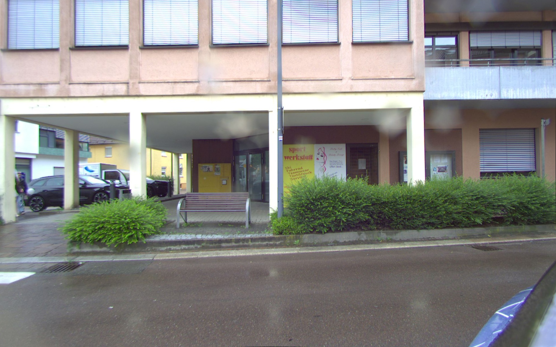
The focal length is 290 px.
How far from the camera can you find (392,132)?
10.7m

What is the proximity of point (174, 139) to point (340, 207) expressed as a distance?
35.9 feet

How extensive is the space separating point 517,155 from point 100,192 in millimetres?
16308

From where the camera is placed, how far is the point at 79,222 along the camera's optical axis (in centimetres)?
571

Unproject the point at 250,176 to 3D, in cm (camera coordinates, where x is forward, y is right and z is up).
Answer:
(1317, -112, -28)

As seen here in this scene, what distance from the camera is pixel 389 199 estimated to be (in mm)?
6576

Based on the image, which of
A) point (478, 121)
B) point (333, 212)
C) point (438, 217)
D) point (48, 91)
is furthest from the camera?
point (478, 121)

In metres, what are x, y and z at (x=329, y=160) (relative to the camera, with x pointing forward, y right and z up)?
(10.78, 2.06, 0.37)

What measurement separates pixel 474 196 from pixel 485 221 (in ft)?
3.22

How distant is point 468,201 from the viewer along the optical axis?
701 centimetres

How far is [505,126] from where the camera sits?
10705 millimetres

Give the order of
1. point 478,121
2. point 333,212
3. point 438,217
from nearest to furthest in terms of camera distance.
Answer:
point 333,212
point 438,217
point 478,121

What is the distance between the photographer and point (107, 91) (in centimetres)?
815

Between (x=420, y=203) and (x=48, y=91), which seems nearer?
(x=420, y=203)

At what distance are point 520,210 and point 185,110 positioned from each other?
30.1ft

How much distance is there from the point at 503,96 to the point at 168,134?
12.7 m

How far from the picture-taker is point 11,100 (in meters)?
8.25

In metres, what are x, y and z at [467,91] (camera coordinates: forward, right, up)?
(9.08, 6.09, 2.39)

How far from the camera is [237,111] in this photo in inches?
329

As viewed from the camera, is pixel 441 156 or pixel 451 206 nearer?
pixel 451 206

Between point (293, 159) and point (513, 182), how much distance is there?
21.3ft

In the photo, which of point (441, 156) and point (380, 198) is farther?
point (441, 156)

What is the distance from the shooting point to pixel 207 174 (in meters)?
14.0
